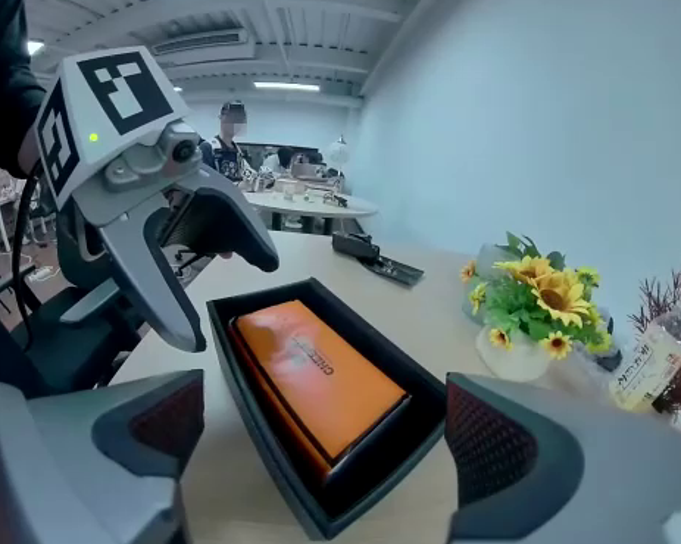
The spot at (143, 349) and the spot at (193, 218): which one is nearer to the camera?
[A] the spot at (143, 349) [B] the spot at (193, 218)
[B] the spot at (193, 218)
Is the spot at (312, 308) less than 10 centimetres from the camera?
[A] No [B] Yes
[A] No
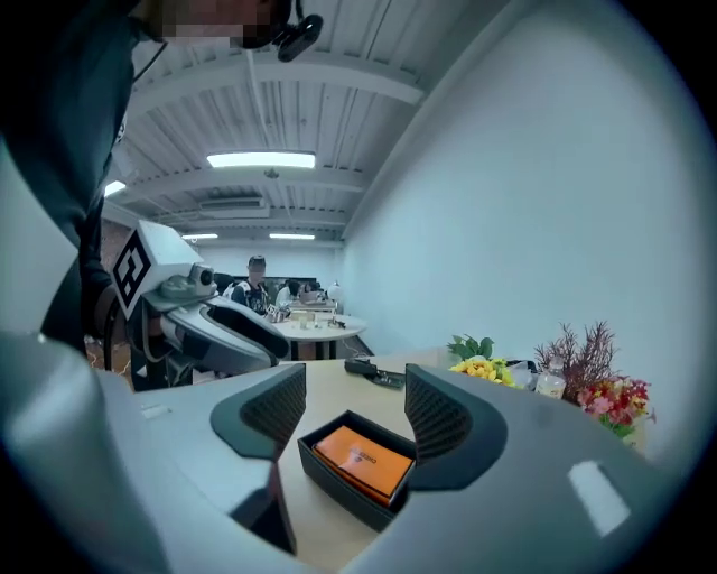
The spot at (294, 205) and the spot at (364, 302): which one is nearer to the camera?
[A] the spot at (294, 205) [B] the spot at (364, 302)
[B] the spot at (364, 302)
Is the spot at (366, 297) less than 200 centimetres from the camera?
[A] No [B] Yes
[A] No
